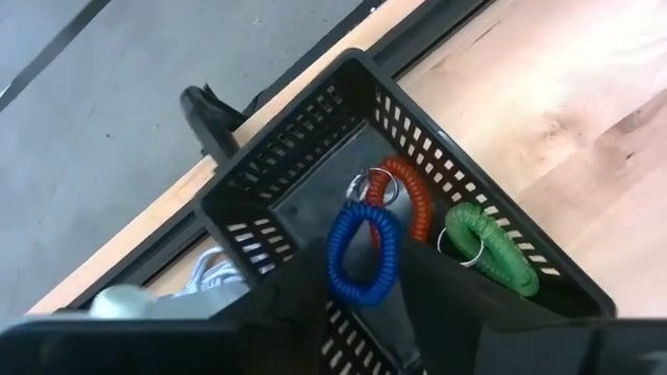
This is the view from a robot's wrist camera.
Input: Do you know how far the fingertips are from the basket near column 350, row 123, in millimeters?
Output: Close to 102 mm.
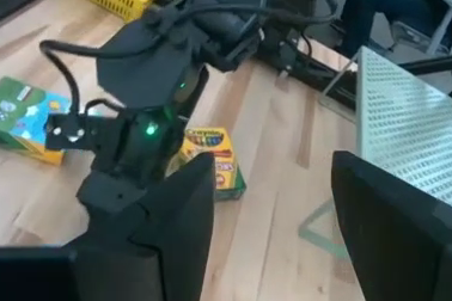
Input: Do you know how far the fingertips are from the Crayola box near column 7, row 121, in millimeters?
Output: Close to 391 mm.
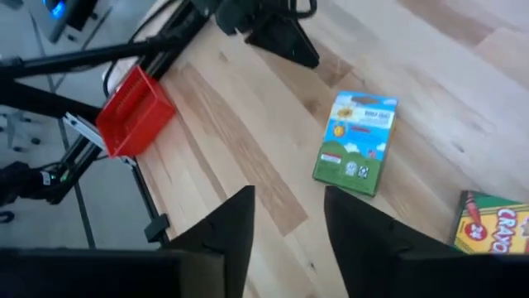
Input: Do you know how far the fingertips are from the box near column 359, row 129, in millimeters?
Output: Close to 229 mm.
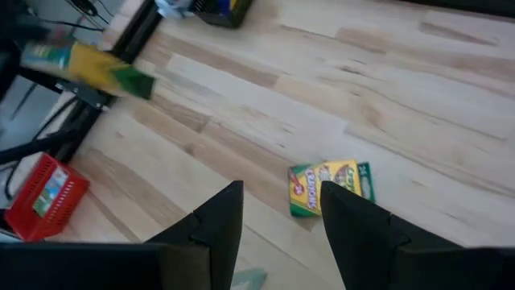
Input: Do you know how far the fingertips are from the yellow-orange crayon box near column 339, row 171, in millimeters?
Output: Close to 274 mm.
